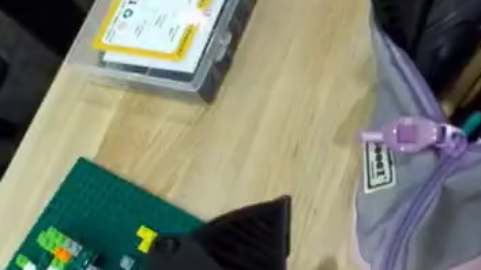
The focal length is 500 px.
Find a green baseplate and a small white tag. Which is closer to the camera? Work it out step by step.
Green baseplate: pixel (98, 207), depth ≈ 39.7 cm
Small white tag: pixel (380, 173), depth ≈ 27.8 cm
Depths: 27.8 < 39.7
Closer to the camera: small white tag
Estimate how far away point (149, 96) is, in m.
0.432
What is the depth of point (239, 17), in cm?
41.5
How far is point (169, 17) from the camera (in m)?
0.406
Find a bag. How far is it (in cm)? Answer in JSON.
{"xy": [438, 194], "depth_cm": 24.6}
